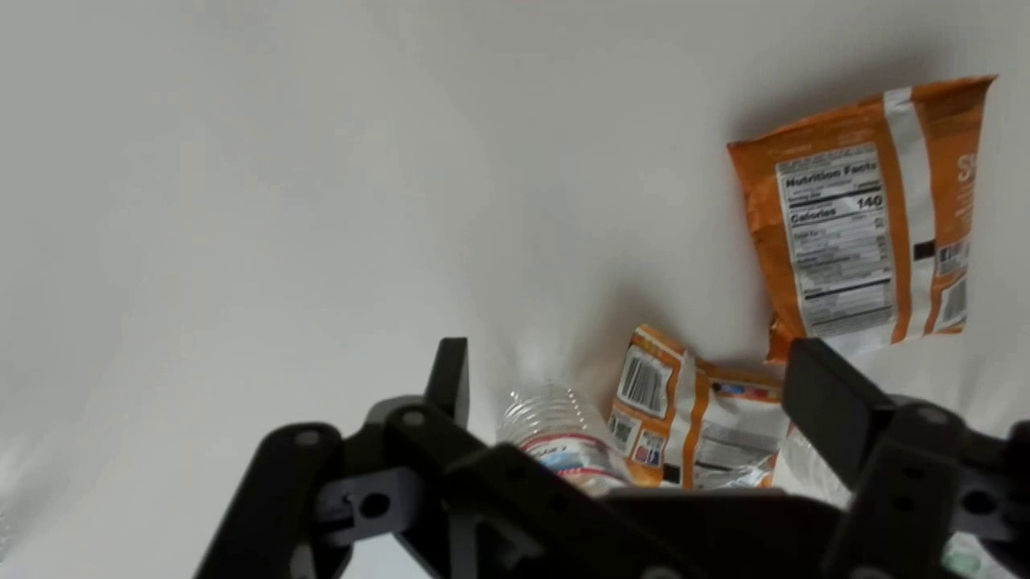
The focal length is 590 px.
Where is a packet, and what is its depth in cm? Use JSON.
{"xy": [859, 175], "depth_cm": 32.6}
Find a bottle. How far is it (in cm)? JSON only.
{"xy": [552, 423], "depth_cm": 28.1}
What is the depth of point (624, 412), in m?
0.32
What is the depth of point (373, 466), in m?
0.11
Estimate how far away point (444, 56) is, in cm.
33.0
